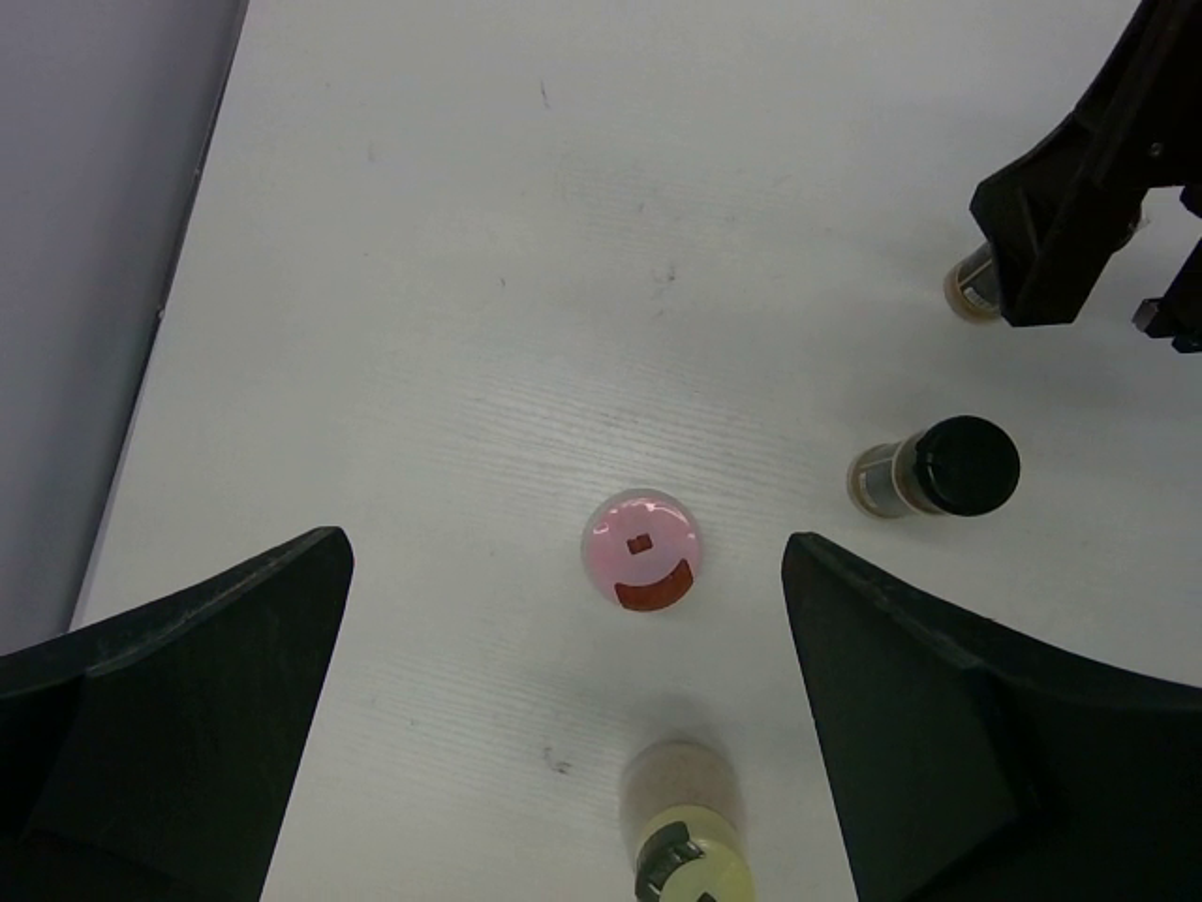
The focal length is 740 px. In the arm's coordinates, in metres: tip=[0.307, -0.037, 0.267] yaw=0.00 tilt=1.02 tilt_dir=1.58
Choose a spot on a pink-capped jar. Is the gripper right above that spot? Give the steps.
Pink-capped jar: pixel (643, 551)
Going straight down, the gripper lands at: (589, 553)
Offset right in the image ≈ 0.021 m
Offset up in the image ≈ 0.001 m
Image right, in the arm's axes = (cos(yaw), sin(yaw)) = (cos(0.00), sin(0.00)) = (1.000, 0.000)
Image up, in the arm's axes = (-sin(yaw), cos(yaw)) = (0.000, 1.000)
Move = offset right × image right + offset up × image up = 0.021 × (1.000, 0.000) + 0.001 × (0.000, 1.000) = (0.021, 0.001) m
Target = tip + move = (0.307, -0.037) + (0.021, 0.001) = (0.328, -0.036) m
Distance to move = √(0.021² + 0.001²) = 0.021 m
Lined up (within 0.02 m)? 0.021 ≥ 0.02, so no
